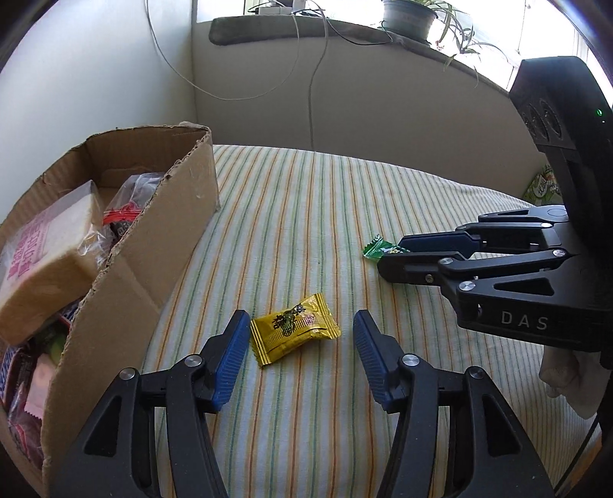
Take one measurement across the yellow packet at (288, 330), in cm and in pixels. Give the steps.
True size ≈ 4.4 cm
Edge pixels: (251, 346), (331, 313)
Size in the image = √((331 − 251)² + (346 − 313)²) = 87 px
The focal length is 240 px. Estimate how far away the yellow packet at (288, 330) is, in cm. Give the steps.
Distance from the camera = focal length × true size ÷ size in the image = 240 × 4.4 ÷ 87 = 12.1 cm
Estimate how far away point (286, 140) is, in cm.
54.6
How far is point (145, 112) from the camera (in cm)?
28.9
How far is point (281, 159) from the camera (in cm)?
21.8
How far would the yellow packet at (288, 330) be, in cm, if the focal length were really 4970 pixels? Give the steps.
Distance from the camera = focal length × true size ÷ size in the image = 4970 × 4.4 ÷ 87 = 251.4 cm
